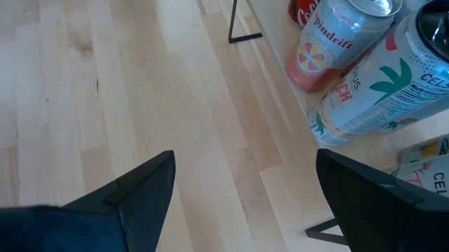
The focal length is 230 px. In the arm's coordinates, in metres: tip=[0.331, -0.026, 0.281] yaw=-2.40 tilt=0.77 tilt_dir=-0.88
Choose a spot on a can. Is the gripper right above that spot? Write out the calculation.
Can: at (396, 81)
Where the gripper would land: (221, 208)
Gap right in the image ≈ 0.107 m
Gap up in the image ≈ 0.063 m
Image right, in the arm's axes = (cos(yaw), sin(yaw)) = (cos(-2.40), sin(-2.40)) = (-0.737, -0.675)
Image up, in the arm's axes = (-sin(yaw), cos(yaw)) = (0.675, -0.737)
Move = gap right · image right + gap up · image up = 0.107 · (-0.737, -0.675) + 0.063 · (0.675, -0.737) = (-0.036, -0.119) m
Target = tip + move = (0.331, -0.026) + (-0.036, -0.119) = (0.295, -0.145) m
Distance to move = √((-0.036)² + (-0.119)²) = 0.124 m
Lined up (within 0.02 m)? 0.124 ≥ 0.02, so no
